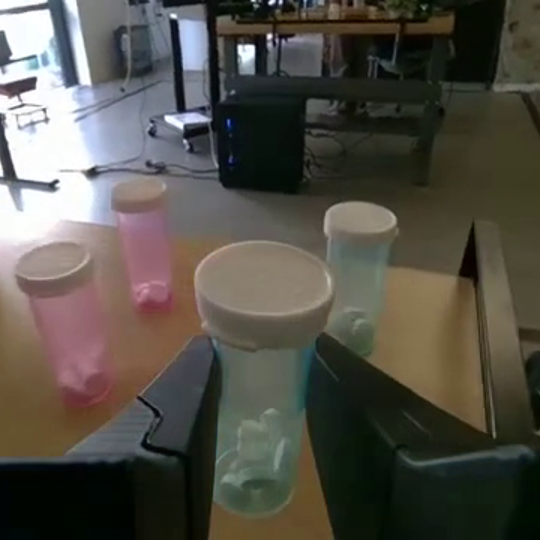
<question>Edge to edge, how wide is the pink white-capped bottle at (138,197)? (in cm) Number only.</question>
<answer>2.1</answer>
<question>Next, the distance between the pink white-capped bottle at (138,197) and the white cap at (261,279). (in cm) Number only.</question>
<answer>12.4</answer>
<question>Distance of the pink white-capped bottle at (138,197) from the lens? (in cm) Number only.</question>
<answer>21.0</answer>
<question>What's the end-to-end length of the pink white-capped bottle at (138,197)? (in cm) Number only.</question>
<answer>6.3</answer>
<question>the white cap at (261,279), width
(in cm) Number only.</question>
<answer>2.6</answer>
